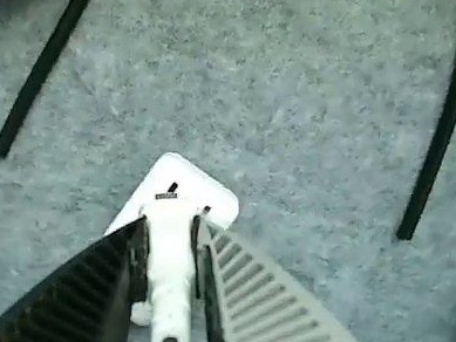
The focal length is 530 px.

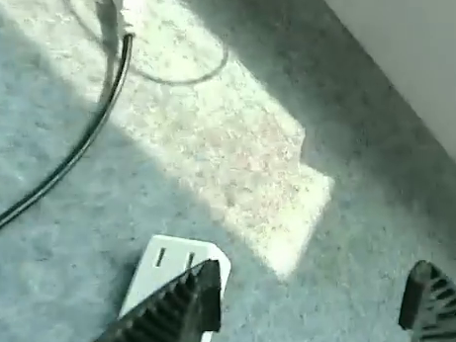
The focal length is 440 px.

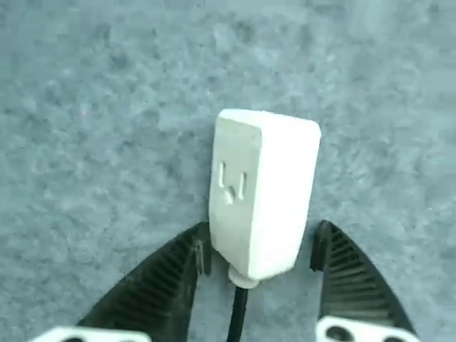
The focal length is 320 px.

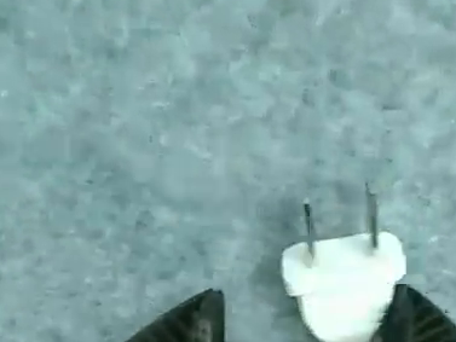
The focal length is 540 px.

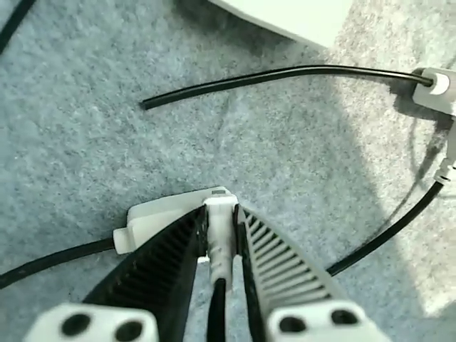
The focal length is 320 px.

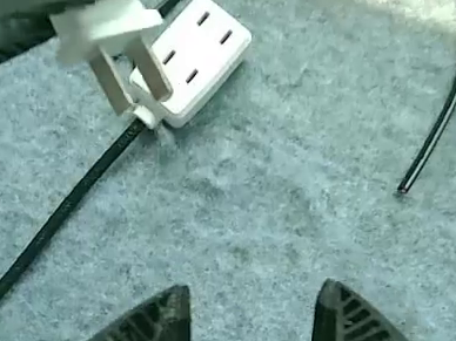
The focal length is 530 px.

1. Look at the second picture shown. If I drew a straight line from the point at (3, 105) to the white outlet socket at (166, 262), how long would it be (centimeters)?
The distance is about 8.3 centimeters.
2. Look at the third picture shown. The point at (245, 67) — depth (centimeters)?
10.9 centimeters or so.
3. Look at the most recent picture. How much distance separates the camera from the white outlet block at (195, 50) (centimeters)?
Its depth is about 21.3 centimeters.
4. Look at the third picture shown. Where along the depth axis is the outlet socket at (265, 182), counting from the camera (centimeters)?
Approximately 9.5 centimeters.
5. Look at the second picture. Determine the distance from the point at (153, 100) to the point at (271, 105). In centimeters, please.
They're about 7.8 centimeters apart.
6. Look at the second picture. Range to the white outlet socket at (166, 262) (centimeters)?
17.3 centimeters or so.
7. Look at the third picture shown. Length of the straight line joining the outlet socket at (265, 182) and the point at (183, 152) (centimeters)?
The distance is about 3.6 centimeters.
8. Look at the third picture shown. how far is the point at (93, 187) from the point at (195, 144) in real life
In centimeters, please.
That's roughly 4.1 centimeters.
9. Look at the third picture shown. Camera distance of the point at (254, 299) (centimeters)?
Roughly 13.1 centimeters.
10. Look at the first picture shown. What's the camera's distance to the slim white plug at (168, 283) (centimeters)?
That's 12.5 centimeters.
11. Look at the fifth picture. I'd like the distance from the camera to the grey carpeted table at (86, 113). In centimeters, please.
I'd say 13.2 centimeters.
